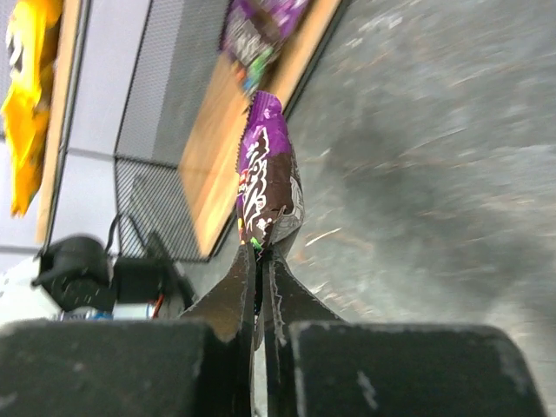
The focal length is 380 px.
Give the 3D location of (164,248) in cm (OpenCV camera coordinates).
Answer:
(-16.4, 5.8, 53.7)

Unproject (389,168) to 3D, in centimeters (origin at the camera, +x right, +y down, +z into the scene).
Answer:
(6.4, -2.3, 21.6)

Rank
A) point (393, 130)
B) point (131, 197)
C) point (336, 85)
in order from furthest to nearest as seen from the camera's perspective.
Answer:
point (131, 197), point (336, 85), point (393, 130)

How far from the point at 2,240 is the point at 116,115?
32.3 centimetres

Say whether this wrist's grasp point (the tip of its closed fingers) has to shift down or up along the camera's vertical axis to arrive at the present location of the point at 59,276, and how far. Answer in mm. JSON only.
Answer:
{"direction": "down", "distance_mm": 60}

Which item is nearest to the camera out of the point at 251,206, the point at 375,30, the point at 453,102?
the point at 251,206

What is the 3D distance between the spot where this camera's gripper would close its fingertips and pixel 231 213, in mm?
216

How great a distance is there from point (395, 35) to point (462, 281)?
0.14 meters

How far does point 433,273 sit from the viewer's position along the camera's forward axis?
7.37 inches

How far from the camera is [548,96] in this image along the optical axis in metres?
0.15

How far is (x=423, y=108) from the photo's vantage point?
0.20 meters

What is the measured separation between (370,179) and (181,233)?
1.065 feet

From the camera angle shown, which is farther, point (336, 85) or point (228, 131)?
point (228, 131)

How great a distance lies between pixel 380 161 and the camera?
0.730 ft

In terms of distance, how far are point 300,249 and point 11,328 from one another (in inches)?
9.80

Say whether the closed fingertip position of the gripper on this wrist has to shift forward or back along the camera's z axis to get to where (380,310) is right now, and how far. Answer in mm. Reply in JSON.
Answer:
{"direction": "forward", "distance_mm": 62}

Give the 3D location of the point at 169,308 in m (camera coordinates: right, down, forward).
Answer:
(-0.138, 0.128, 0.474)

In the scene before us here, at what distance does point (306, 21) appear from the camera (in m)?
0.27

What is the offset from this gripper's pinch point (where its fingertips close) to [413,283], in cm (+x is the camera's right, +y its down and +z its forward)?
(7.7, 2.2, 4.6)

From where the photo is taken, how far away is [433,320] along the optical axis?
185mm

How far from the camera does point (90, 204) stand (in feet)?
2.44

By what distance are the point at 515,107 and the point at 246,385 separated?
166mm

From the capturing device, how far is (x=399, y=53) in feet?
0.72

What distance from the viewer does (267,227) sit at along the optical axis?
132 millimetres

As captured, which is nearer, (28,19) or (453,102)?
(453,102)

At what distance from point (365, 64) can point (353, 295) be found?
0.479ft
